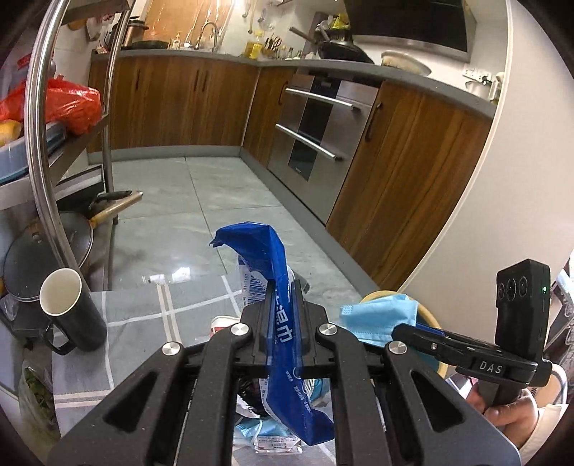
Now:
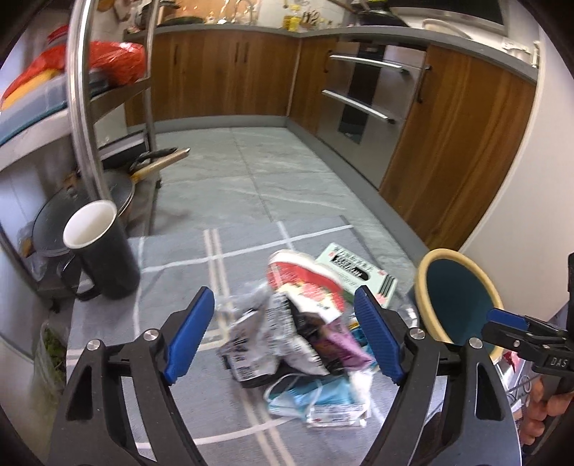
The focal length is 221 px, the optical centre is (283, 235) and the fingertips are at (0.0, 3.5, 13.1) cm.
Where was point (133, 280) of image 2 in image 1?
[101, 334]
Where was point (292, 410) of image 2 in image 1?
[242, 440]
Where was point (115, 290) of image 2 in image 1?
[87, 344]
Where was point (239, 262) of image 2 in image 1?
[189, 317]
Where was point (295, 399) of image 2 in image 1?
[242, 432]
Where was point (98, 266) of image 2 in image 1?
[72, 327]
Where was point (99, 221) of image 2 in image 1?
[69, 292]
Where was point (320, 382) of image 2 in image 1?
[260, 419]
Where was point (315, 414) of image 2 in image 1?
[259, 443]
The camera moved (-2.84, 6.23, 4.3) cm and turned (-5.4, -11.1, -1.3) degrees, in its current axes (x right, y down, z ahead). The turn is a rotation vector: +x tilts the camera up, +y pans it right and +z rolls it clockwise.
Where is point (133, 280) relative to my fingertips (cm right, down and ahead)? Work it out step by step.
In image 1: (101, 334)
Lens distortion: too large to triangulate
Depth: about 24.8 cm
Right of the camera: about -20.7 cm
Down from the camera: about 6.2 cm
From the fingertips = (right, down, depth) - fingertips = (-20.7, 6.2, 24.8) - (0.0, 3.5, 13.1) = (-20.7, 2.7, 11.7) cm
Between the fingers? no
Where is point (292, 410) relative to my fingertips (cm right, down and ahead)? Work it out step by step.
In image 1: (242, 440)
Lens distortion: too large to triangulate
Depth: about 16.9 cm
Right of the camera: about 0.8 cm
Down from the camera: about 17.4 cm
From the fingertips = (right, down, depth) - fingertips = (0.8, 17.4, 16.9) - (0.0, 3.5, 13.1) = (0.8, 13.9, 3.8) cm
Between the fingers? no
